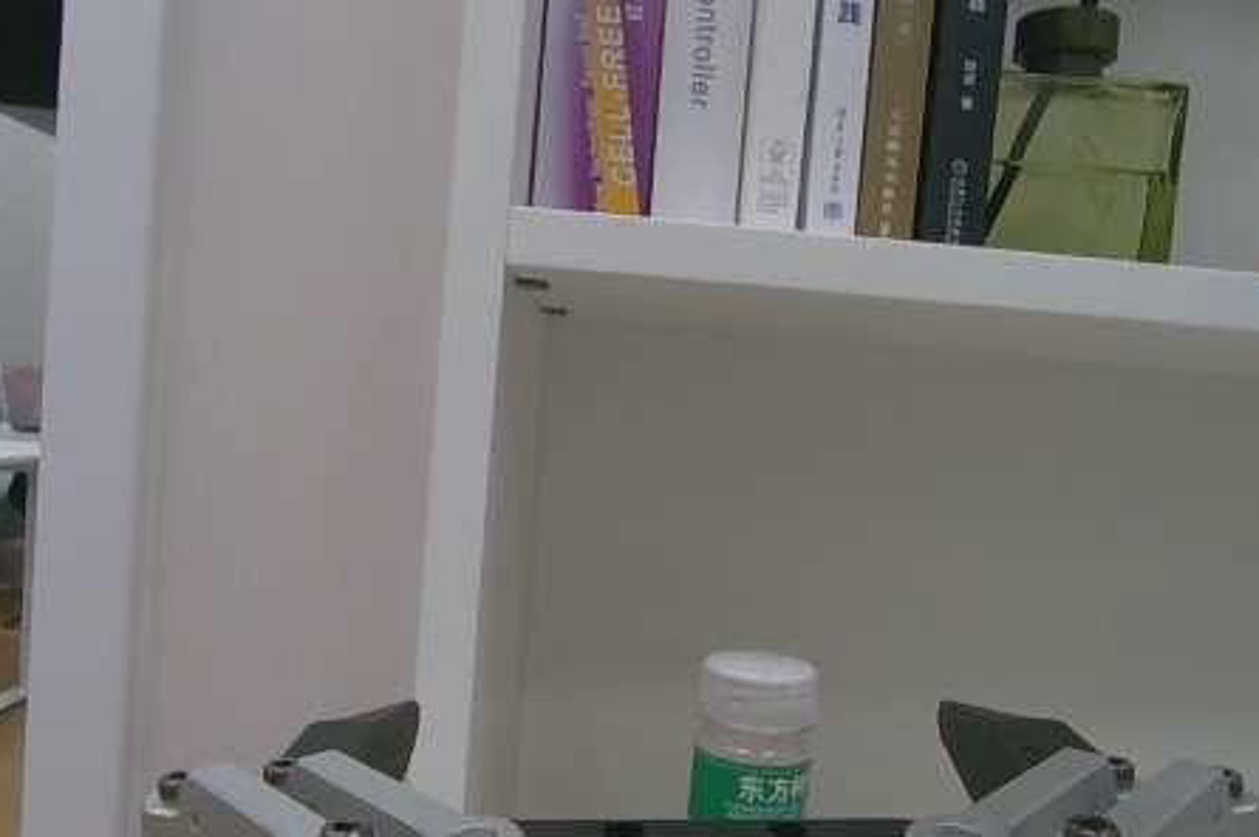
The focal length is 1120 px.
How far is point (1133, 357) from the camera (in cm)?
49.0
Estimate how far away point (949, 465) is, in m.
0.581
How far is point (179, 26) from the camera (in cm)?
57.5
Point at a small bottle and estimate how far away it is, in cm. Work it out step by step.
Position in the image: (762, 699)
Endpoints: (698, 733), (813, 744)
Span in the image = sqrt((813 - 698)**2 + (744 - 733)**2) = 116 px
Actual span ~ 3.8 cm
Distance from the camera = focal length * actual span / span in the image = 1120 * 3.8 / 116 = 36.7 cm
